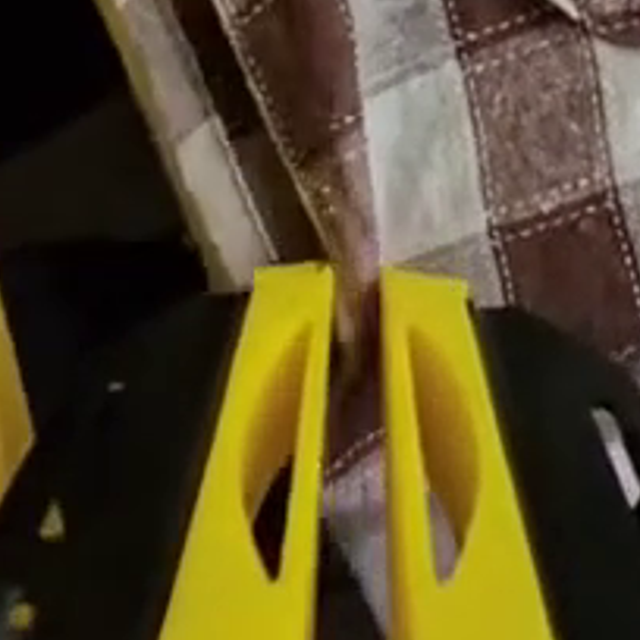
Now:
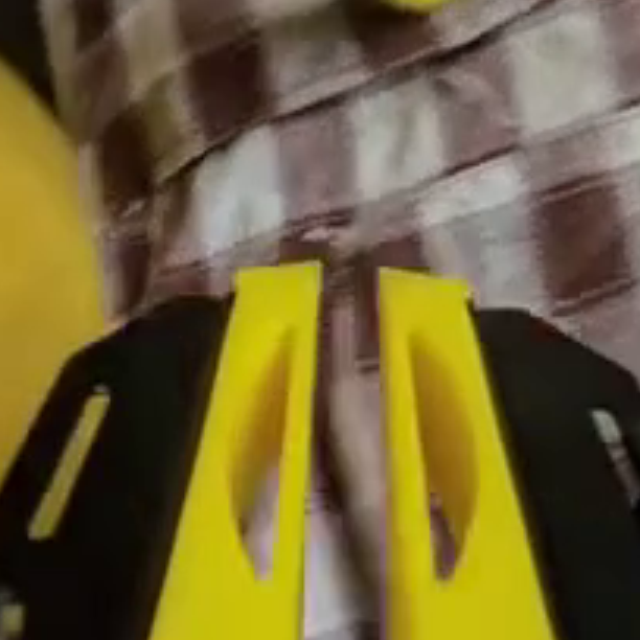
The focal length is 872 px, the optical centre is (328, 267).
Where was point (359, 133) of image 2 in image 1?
out of view
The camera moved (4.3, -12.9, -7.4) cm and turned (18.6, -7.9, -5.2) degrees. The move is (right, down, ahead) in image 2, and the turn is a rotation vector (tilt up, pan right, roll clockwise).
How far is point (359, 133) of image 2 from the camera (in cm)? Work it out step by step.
Match in image 1: out of view, so can't triangulate
Estimated depth ≈ 26.8 cm
